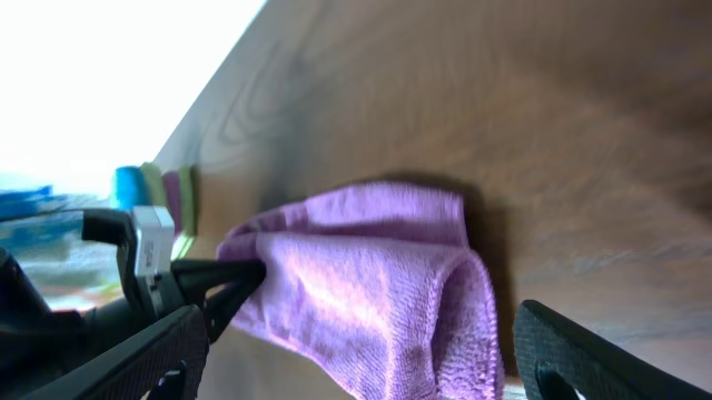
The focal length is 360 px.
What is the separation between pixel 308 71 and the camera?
0.981 ft

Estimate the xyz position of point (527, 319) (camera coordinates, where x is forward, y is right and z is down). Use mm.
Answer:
(82, 40, 28)

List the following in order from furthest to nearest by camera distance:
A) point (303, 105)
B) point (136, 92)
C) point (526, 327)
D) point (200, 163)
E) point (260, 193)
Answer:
point (136, 92)
point (200, 163)
point (260, 193)
point (303, 105)
point (526, 327)

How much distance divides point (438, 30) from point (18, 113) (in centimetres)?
83.1

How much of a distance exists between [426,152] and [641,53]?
3.82 inches

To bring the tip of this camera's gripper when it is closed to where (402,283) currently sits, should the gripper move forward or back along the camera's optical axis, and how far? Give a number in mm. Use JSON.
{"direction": "forward", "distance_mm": 61}

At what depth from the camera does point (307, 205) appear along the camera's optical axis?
11.03 inches

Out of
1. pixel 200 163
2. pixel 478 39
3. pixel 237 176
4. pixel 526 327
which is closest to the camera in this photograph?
pixel 526 327

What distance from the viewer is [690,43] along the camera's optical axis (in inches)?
4.44

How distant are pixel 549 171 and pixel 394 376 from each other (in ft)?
0.355

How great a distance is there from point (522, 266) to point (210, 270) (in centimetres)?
24.9

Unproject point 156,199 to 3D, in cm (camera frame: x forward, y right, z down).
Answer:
(52.4, -28.6, 0.2)

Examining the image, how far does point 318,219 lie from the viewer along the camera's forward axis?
26.2 centimetres

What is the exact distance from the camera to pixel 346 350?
20.2 centimetres

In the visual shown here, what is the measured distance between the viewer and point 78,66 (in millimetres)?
533

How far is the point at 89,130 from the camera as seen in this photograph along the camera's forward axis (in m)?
0.753

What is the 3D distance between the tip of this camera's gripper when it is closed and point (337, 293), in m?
0.119

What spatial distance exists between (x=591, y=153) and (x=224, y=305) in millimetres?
295

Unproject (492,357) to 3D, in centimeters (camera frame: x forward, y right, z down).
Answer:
(14.8, 5.7, 6.5)

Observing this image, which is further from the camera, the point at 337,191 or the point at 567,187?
the point at 337,191

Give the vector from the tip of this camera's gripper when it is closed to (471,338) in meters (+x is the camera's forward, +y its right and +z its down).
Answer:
(0.059, 0.051, 0.025)

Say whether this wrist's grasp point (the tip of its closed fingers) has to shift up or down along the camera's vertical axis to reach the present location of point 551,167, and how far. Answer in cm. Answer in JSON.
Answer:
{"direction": "up", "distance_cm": 4.7}

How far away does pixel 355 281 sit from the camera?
189 mm

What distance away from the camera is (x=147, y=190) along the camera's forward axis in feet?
1.698

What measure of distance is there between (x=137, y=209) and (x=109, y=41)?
35.2 cm

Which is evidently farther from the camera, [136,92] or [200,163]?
[136,92]

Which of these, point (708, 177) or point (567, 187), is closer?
point (708, 177)
